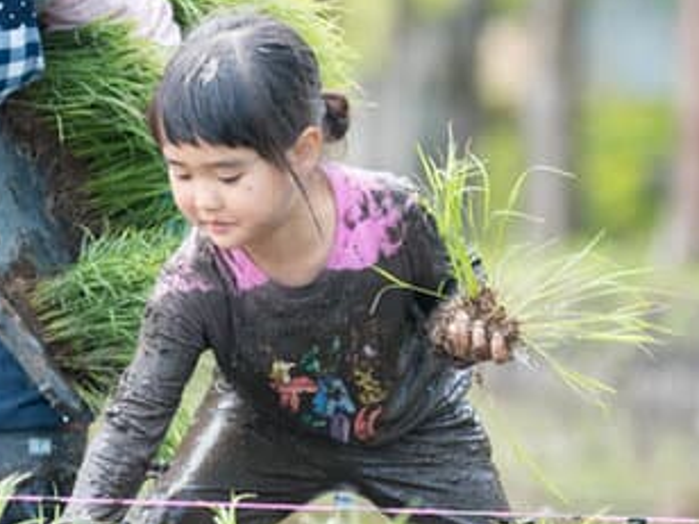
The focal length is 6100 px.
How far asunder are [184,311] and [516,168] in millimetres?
39271

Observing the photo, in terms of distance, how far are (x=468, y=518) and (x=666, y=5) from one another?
201ft

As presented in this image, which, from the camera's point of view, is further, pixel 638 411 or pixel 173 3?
pixel 638 411

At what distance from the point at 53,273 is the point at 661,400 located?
18.2 metres

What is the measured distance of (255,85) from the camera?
10.0 meters

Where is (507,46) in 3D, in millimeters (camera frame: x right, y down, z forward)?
(1810, -2474, 69944)

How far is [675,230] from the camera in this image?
37477 millimetres

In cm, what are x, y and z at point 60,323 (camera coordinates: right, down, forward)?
(-56, 12, 1180)

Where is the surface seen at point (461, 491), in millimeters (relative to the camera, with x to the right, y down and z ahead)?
(204, 417, 11095)

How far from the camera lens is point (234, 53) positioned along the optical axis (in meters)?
10.1

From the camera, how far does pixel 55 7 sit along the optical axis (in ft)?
38.8

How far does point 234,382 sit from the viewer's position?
35.6ft

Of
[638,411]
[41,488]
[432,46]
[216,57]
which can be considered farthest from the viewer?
[432,46]

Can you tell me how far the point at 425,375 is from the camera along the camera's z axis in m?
10.9

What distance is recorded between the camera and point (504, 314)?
34.1 feet

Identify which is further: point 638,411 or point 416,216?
point 638,411

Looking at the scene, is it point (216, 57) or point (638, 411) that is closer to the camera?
point (216, 57)

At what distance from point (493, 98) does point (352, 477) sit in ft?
171

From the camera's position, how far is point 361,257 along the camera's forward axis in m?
10.6

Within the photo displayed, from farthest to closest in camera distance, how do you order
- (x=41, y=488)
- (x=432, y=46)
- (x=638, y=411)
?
(x=432, y=46)
(x=638, y=411)
(x=41, y=488)

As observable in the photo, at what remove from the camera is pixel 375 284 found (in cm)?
1059

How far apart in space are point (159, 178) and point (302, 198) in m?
1.90

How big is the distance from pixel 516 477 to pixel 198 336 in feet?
28.9
